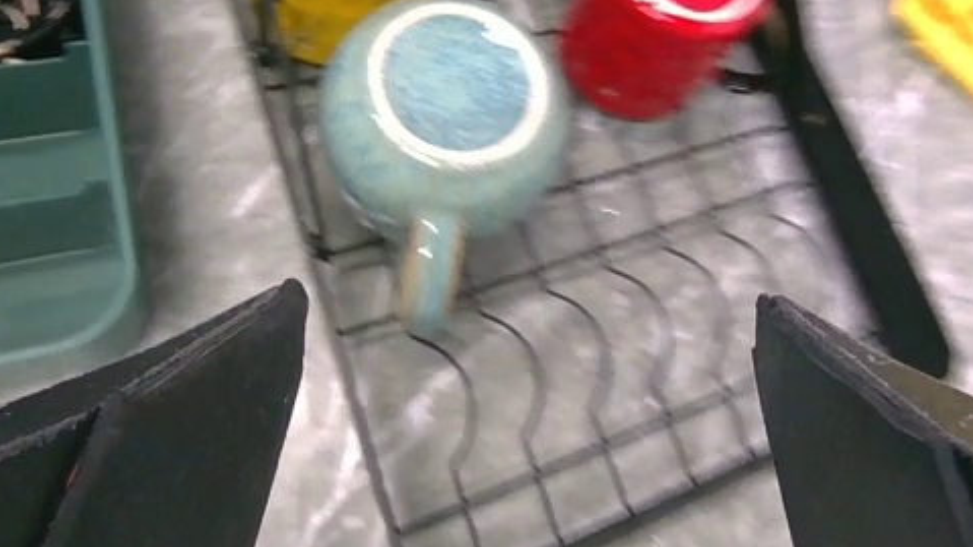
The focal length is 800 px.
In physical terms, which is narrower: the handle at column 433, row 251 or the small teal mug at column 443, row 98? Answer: The handle.
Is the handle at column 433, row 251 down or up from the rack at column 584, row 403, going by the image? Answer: Up.
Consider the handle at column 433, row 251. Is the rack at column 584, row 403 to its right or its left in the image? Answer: Right.
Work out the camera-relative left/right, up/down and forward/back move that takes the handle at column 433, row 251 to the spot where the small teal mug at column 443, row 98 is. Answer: Right by 0.2 inches; up by 2.4 inches; forward by 0.0 inches.
